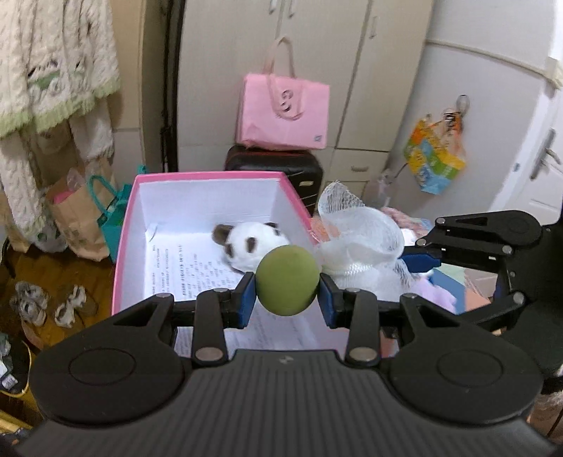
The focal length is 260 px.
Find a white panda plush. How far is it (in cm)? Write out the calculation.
Pixel: (247, 242)
Opposite edges: (226, 256), (272, 222)
Size in the image = √((272 - 226)² + (256 - 222)²) = 57 px
Real size ≈ 7.1 cm
Distance from the camera = focal length × real size / size in the image = 260 × 7.1 / 57 = 32.4 cm
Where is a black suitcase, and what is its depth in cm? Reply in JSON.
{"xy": [302, 168], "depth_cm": 91.6}
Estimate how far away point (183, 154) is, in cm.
96.7
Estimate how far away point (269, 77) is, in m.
0.819
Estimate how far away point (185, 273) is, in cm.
32.5
